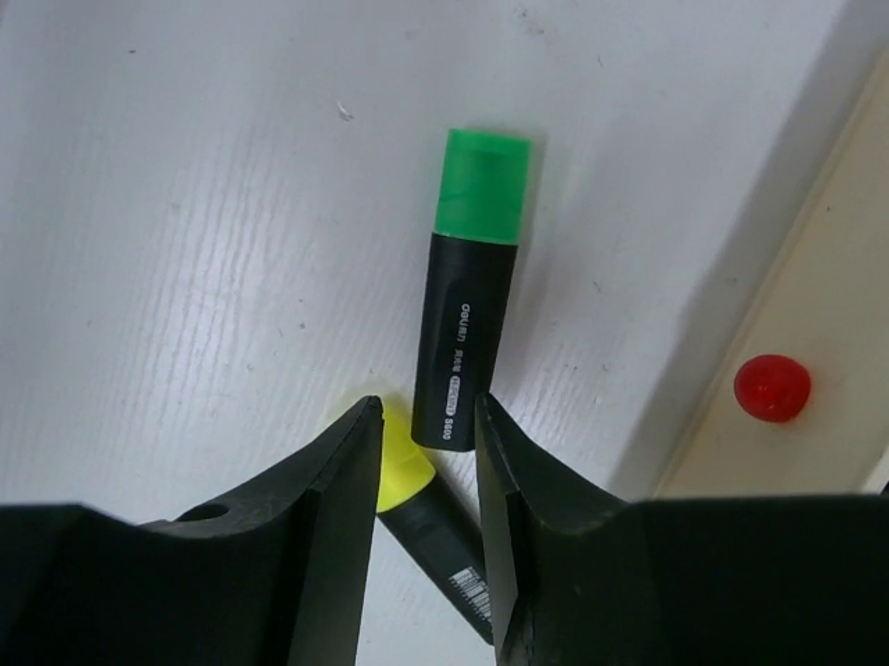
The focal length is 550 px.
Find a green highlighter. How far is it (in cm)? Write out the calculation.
Location: (466, 292)
Edges: (442, 450), (492, 133)
Size in the image = √((492 - 442)² + (450 - 133)²) = 321 px
Actual size ≈ 10.4 cm
Distance from the camera = focal length × actual size / size in the image = 550 × 10.4 / 321 = 17.8 cm
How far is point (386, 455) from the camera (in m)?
0.187
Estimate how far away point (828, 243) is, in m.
0.158
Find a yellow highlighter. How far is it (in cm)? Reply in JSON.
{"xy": [403, 479], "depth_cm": 18.8}
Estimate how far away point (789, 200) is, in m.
0.176
